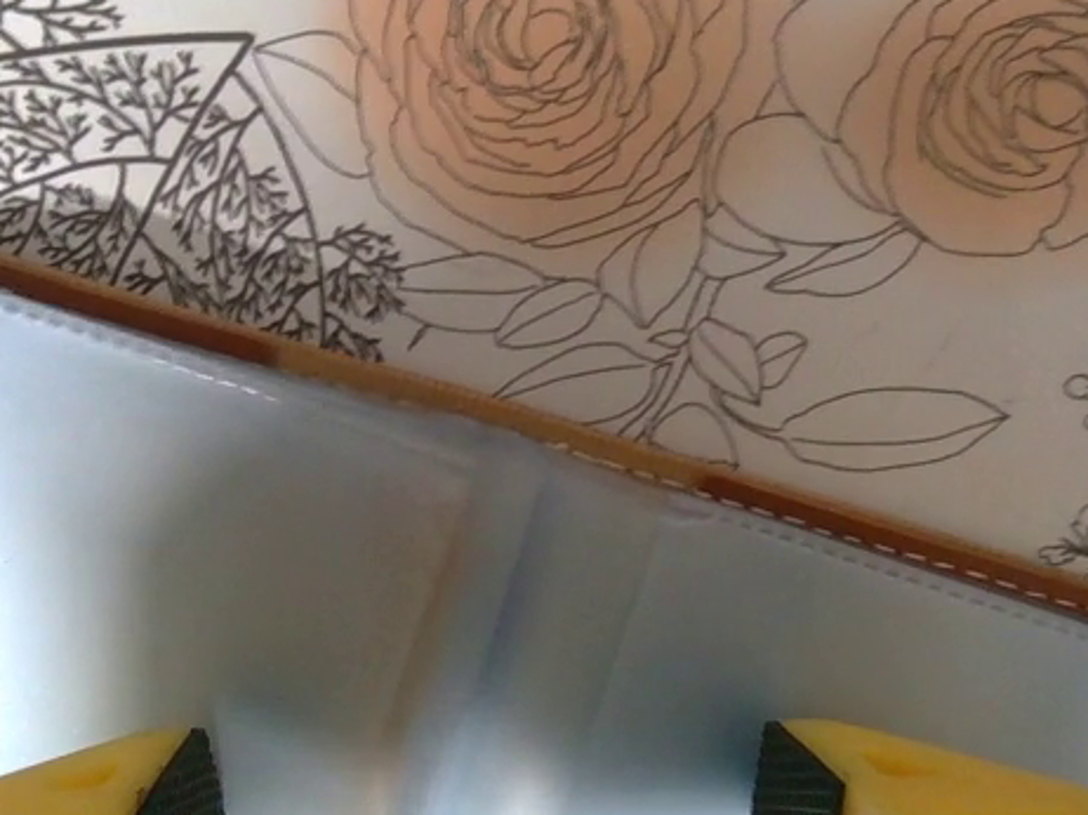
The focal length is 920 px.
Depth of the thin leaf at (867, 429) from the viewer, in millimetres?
The thin leaf at (867, 429) sits about 89 millimetres away.

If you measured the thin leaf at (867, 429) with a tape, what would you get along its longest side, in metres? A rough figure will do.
0.02 metres or so.

